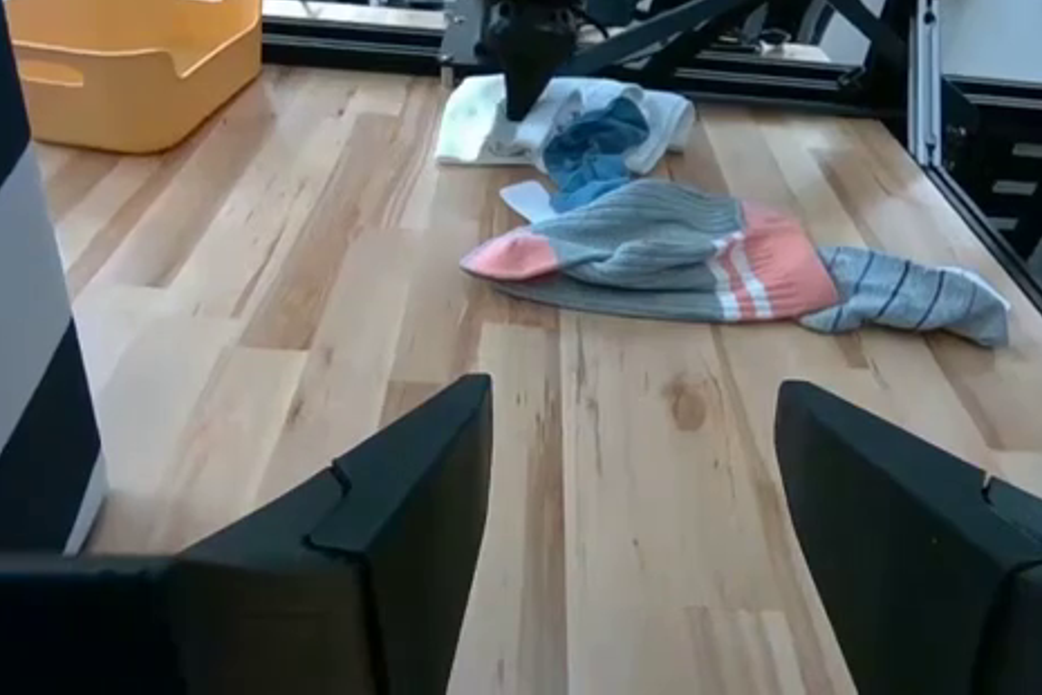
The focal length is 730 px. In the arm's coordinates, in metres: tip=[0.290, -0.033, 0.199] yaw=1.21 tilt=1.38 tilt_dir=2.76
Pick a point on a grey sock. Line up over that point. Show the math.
Grey sock: at (904, 294)
Where the gripper would land: below the image
Offset right in the image ≈ 0.218 m
Offset up in the image ≈ 0.315 m
Image right, in the arm's axes = (cos(yaw), sin(yaw)) = (cos(1.21), sin(1.21)) = (0.353, 0.936)
Image up, in the arm's axes = (-sin(yaw), cos(yaw)) = (-0.936, 0.353)
Move = offset right * image right + offset up * image up = 0.218 * (0.353, 0.936) + 0.315 * (-0.936, 0.353) = (-0.218, 0.315) m
New position = tip + move = (0.290, -0.033) + (-0.218, 0.315) = (0.072, 0.282) m
Length of the move = sqrt((-0.218)^2 + 0.315^2) = 0.383 m
Lined up already (within 0.02 m)? 0.383 >= 0.02, so no
